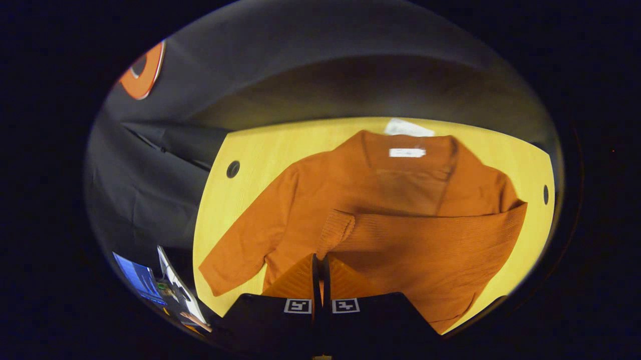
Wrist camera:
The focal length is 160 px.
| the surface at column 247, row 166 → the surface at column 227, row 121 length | 16.3 cm |
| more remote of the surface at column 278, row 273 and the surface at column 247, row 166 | the surface at column 247, row 166 |
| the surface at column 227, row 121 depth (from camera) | 36.4 cm |
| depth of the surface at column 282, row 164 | 33.8 cm |
